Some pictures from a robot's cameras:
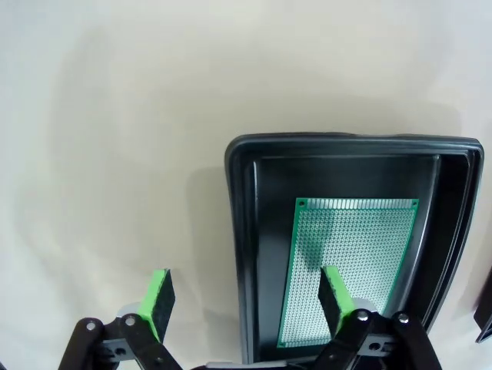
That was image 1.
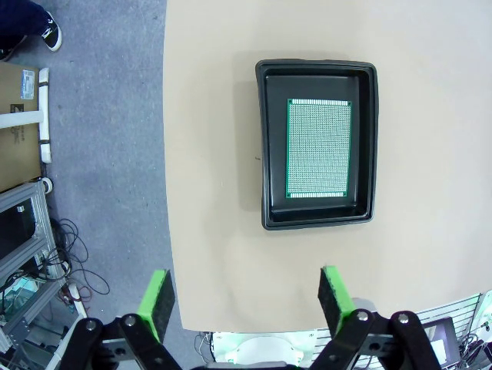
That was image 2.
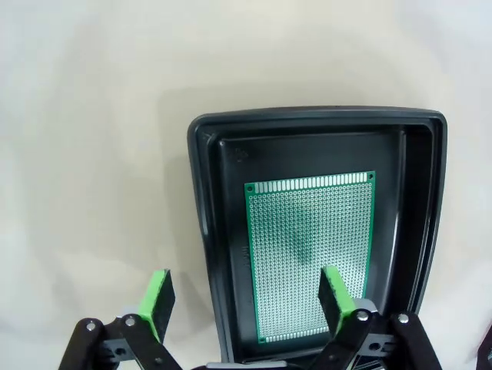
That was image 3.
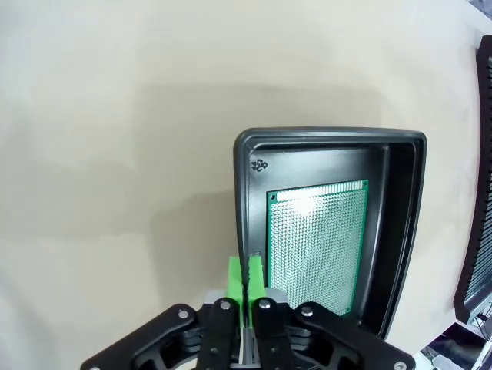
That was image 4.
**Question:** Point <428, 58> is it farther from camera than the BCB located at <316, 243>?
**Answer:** Yes

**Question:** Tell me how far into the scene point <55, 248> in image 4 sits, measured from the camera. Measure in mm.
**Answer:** 164 mm

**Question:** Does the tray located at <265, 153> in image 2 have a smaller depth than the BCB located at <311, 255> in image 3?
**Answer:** No

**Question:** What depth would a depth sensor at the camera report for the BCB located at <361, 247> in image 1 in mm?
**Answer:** 159 mm

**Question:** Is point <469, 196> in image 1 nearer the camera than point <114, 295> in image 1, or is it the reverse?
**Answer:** Point <469, 196> in image 1

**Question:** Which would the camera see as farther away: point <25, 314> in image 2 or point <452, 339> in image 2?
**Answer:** Point <25, 314> in image 2

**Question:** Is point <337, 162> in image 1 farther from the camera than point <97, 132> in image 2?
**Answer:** No

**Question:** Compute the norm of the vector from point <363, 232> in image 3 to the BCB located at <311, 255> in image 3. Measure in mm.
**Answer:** 37 mm

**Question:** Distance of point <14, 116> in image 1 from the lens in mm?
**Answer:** 122 mm

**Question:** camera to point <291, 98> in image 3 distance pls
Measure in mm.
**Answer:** 144 mm

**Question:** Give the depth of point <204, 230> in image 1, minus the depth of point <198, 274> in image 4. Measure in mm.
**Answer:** -53 mm

